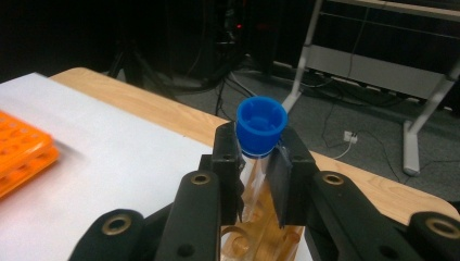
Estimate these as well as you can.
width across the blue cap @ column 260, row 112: 1.5 cm
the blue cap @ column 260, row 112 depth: 7.9 cm
